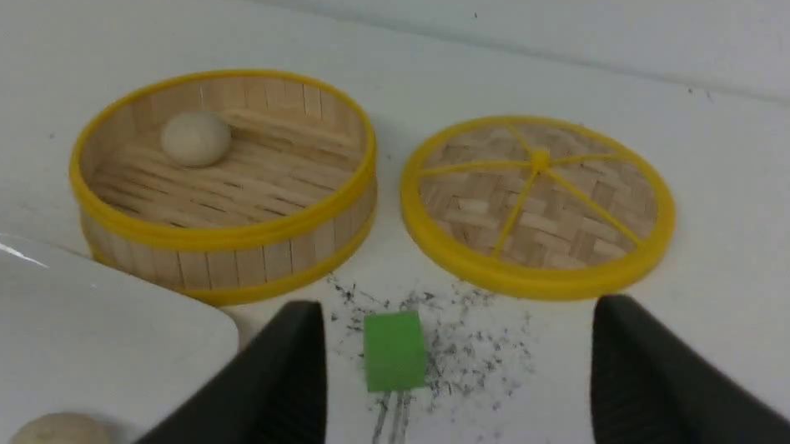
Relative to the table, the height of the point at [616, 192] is 2.7 centimeters.
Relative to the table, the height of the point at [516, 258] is 1.9 centimeters.
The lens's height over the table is 39.8 centimeters.
